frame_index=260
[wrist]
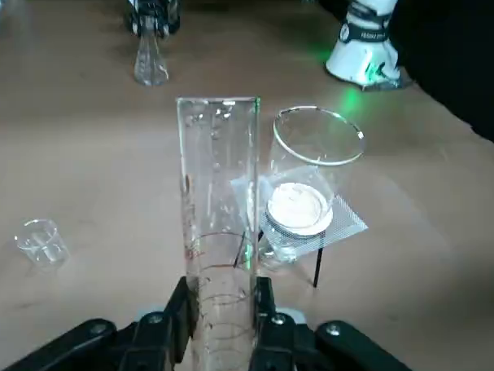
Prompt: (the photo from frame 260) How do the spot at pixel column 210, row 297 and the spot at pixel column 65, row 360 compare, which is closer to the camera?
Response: The spot at pixel column 65, row 360

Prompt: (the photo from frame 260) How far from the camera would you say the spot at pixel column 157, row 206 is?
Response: ~541 millimetres

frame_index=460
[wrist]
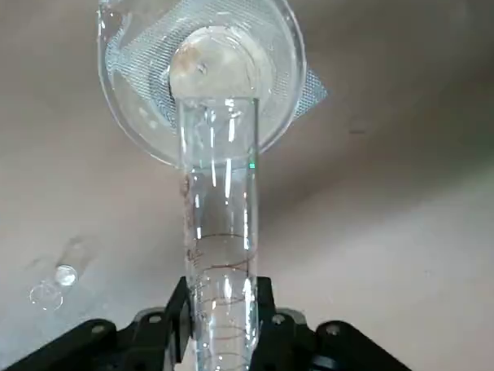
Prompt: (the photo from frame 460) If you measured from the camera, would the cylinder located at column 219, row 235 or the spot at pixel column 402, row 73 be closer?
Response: The cylinder located at column 219, row 235

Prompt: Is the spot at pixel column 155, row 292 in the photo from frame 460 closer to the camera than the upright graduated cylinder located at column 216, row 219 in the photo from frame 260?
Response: Nope

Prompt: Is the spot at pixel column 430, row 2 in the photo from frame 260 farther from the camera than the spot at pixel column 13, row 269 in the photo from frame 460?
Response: Yep

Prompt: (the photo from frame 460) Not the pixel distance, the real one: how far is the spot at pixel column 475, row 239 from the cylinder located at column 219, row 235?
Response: ~478 millimetres

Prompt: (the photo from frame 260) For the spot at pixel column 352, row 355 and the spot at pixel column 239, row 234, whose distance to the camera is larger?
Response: The spot at pixel column 239, row 234

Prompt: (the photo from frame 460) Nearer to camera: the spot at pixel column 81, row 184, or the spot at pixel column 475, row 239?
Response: The spot at pixel column 81, row 184

